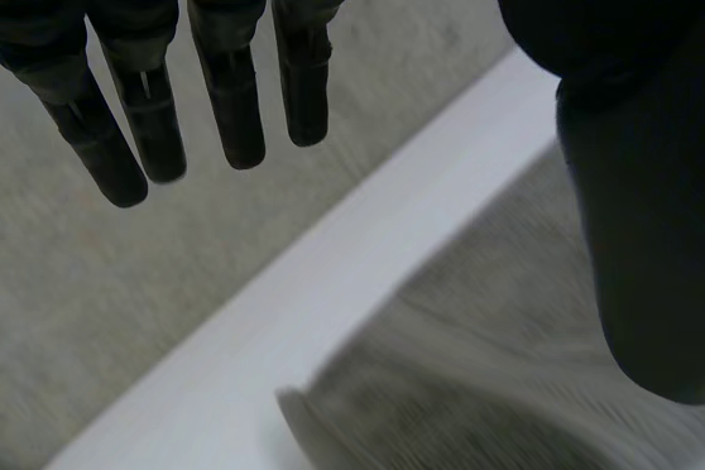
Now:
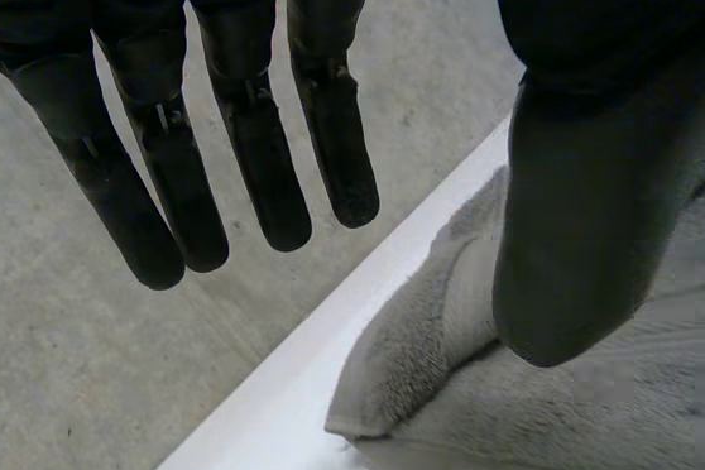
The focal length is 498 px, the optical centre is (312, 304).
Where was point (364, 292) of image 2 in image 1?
[483, 114]
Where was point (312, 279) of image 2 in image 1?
[421, 100]
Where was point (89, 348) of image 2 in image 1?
[208, 147]
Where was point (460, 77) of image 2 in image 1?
out of view
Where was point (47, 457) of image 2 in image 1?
[171, 248]
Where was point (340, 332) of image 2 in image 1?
[461, 150]
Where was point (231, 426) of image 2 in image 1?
[348, 231]
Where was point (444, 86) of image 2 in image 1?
out of view
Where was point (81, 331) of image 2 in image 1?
[201, 130]
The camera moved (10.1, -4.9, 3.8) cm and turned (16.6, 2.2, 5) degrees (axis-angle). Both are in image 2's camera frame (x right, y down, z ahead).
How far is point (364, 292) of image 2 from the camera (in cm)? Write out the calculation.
Match in image 1: (483, 114)
Lens distortion: small
Corrected for the turn = (483, 114) rotated by (-16.6, -2.2, -5) degrees = (442, 256)
Disparity in x = 442 - 364 = 78 px
Pixels from centre = 442 - 312 = 130 px
Depth = (focal length * move right - pixels from centre * move ahead) / disparity = (498 * 10.1 - 130 * 3.8) / 78 = (5029.8 - 494) / 78 = 4535.8 / 78 = 58.2 cm
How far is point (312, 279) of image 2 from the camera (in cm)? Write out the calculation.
Match in image 1: (421, 100)
Lens distortion: small
Corrected for the turn = (421, 100) rotated by (-16.6, -2.2, -5) degrees = (383, 248)
Disparity in x = 383 - 312 = 71 px
Pixels from centre = 383 - 312 = 71 px
Depth = (focal length * move right - pixels from centre * move ahead) / disparity = (498 * 10.1 - 71 * 3.8) / 71 = (5029.8 - 269.8) / 71 = 4760 / 71 = 67.0 cm
